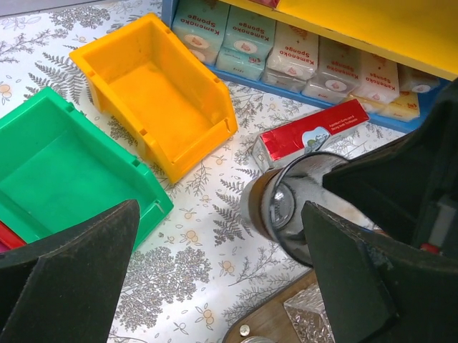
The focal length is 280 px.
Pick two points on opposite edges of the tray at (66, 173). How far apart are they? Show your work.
Real size ≈ 11.9 cm
Edges: (23, 239), (108, 137)
Apparent size = √((108 - 23)² + (239 - 137)²) = 133 px
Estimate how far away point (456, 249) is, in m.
0.132
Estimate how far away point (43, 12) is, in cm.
40.1
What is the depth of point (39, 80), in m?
0.367
